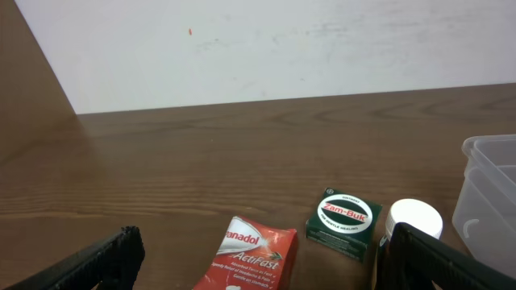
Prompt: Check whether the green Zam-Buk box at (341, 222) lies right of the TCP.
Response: yes

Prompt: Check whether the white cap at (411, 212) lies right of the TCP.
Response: yes

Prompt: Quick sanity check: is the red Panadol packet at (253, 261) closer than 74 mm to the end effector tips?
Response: no

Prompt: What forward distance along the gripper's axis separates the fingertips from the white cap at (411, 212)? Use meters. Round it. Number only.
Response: 0.06

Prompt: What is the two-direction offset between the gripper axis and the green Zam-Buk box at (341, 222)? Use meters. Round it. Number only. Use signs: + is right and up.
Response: (0.08, -0.12)

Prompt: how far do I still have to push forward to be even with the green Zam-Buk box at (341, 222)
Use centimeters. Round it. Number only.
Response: 13

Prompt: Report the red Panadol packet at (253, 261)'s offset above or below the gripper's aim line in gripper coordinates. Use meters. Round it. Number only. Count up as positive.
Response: -0.12

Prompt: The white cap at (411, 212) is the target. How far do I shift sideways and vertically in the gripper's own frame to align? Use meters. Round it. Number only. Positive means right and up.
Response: (0.10, -0.04)

